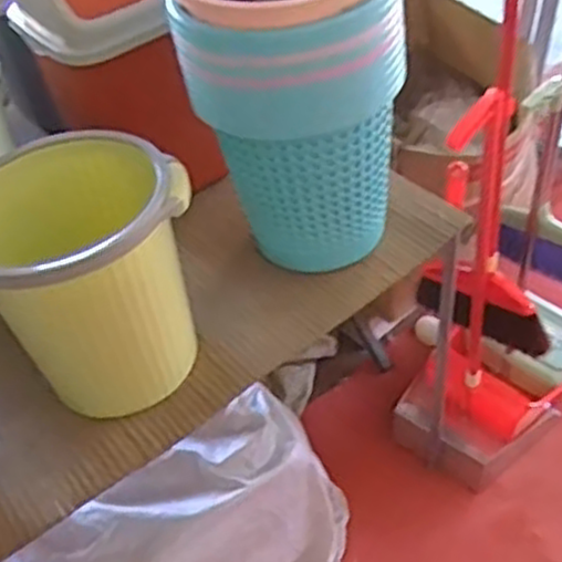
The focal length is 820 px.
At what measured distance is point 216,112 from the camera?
0.936m

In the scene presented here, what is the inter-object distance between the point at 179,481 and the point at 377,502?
451 millimetres

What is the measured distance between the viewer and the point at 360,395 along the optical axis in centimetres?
180.2

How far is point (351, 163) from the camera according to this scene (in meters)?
0.976

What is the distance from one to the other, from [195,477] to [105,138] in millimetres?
644

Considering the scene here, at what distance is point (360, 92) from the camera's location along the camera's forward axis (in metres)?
0.915

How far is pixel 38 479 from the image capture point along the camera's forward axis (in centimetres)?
92.0

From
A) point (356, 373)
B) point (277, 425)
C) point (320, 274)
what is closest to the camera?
point (320, 274)

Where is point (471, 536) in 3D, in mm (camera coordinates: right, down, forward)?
(356, 475, 1527)

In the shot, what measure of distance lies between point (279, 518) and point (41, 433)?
52.8cm

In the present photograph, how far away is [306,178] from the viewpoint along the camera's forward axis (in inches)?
38.29

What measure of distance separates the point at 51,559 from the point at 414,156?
2.997ft

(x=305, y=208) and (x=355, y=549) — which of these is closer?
(x=305, y=208)

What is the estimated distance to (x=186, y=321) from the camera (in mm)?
966

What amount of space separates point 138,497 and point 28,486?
45.8 centimetres

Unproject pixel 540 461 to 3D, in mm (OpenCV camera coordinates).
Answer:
(508, 354, 1593)

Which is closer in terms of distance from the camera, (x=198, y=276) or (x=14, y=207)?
(x=14, y=207)

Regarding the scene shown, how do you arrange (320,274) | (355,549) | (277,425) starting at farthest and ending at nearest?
(355,549)
(277,425)
(320,274)

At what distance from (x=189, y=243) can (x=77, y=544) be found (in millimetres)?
501

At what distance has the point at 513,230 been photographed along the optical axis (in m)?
1.500

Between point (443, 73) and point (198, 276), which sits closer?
point (198, 276)

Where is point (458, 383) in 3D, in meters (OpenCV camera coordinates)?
(0.352, 0.202, 1.616)

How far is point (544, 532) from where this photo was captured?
59.49 inches
